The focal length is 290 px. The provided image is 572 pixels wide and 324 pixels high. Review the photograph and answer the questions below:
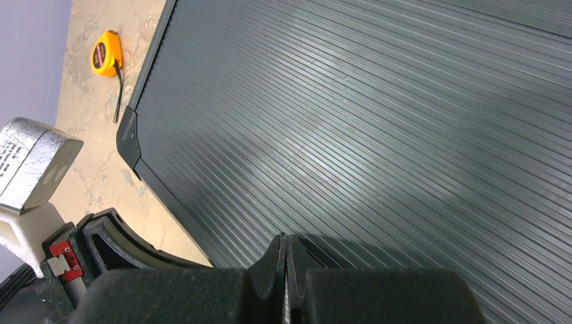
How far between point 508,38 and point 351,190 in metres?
0.085

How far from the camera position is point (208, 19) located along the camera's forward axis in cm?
19.5

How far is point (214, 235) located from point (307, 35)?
129 millimetres

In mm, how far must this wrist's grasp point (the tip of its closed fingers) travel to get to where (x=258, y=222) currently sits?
27

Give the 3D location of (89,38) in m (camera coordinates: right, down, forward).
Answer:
(-0.352, -0.221, 0.505)

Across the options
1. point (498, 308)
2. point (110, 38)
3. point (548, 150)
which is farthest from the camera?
point (110, 38)

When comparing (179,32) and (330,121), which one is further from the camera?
(179,32)

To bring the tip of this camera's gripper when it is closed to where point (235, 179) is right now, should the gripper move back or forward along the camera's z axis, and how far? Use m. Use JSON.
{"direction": "forward", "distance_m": 0.030}

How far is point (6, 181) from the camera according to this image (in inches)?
5.37

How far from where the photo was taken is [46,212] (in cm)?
15.4

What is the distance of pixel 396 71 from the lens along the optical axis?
5.08 inches

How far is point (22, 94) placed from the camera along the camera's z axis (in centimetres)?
53.7

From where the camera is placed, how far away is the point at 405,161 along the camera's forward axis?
12.6 cm

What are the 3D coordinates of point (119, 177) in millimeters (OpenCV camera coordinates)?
(-257, 17, 435)

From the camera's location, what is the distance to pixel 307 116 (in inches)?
6.00

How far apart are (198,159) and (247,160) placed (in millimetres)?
42

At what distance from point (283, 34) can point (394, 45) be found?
0.063 metres

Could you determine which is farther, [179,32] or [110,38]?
[110,38]

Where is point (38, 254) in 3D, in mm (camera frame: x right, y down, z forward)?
(-124, 43, 142)

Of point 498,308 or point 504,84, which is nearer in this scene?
point 498,308

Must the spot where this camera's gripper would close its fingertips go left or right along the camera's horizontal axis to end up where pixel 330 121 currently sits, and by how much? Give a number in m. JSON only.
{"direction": "right", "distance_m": 0.022}

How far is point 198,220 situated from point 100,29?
0.473 metres

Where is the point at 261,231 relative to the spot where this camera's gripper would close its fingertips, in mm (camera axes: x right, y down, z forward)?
(-14, 1, 18)

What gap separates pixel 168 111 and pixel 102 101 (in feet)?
1.125

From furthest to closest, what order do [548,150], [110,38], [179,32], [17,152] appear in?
[110,38]
[179,32]
[17,152]
[548,150]

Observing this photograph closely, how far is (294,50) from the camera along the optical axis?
15.8cm

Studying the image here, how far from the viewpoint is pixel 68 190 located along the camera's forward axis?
1.739 ft
